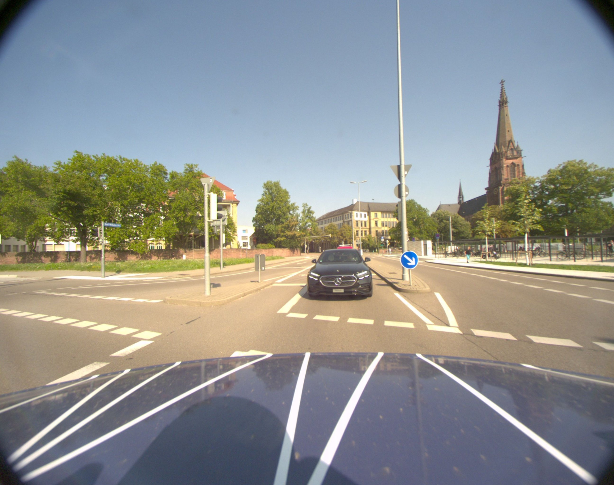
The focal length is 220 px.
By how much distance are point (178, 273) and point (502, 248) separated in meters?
63.9

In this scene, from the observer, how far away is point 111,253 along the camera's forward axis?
126 ft

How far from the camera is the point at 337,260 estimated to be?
386 inches

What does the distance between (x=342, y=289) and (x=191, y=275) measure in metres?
13.3

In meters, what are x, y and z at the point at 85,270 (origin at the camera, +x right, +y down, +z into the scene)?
(-17.60, 2.01, 17.07)

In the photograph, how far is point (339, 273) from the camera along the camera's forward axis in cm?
632

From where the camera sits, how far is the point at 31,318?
5.71 m

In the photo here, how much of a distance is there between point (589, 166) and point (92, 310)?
80.0m

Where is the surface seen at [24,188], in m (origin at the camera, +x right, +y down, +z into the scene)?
(-43.27, -8.56, 32.86)

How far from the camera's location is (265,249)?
1996 inches

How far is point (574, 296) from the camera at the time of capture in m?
6.50

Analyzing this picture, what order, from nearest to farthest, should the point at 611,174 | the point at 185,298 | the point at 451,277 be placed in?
the point at 185,298 → the point at 451,277 → the point at 611,174

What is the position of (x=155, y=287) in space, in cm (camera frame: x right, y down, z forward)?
(-755, 210, 1065)

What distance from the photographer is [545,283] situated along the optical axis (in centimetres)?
877

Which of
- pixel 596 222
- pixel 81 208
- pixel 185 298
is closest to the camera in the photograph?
pixel 185 298

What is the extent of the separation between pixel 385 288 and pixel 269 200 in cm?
5586

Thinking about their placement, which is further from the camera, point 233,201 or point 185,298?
point 233,201

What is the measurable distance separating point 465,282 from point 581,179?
68526 millimetres

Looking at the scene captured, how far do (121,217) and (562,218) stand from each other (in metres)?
92.5

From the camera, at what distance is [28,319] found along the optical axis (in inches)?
224

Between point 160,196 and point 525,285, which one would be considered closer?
point 525,285

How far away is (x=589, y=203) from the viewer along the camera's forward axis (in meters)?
45.9

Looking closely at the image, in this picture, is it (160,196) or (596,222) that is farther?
(596,222)
